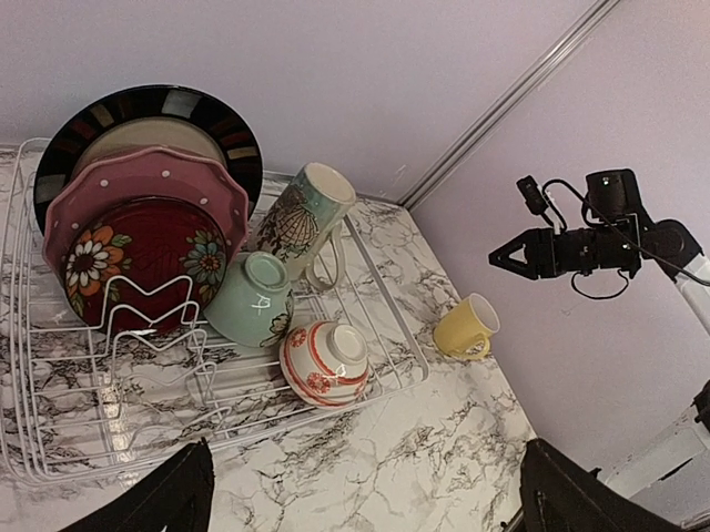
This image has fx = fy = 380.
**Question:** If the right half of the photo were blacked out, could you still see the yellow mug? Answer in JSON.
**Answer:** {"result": "no"}

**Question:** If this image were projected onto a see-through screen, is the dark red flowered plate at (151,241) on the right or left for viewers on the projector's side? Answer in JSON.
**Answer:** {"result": "left"}

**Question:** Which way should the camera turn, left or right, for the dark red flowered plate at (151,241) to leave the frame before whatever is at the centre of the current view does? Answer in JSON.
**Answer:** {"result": "right"}

